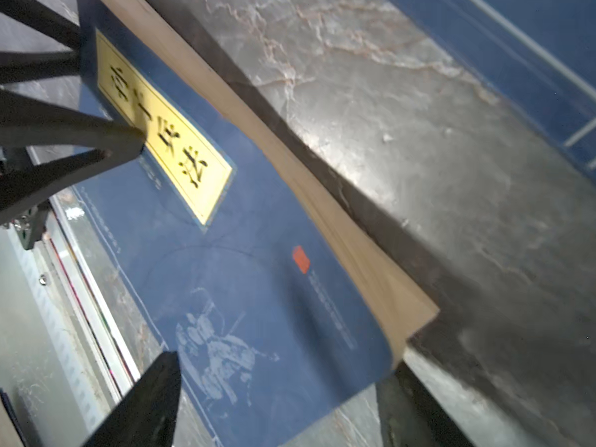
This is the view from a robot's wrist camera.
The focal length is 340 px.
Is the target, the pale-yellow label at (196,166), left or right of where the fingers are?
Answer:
left
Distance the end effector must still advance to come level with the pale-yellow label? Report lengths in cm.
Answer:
5.5
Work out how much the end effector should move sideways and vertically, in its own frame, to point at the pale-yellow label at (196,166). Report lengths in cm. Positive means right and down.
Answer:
[-3.1, -3.5]
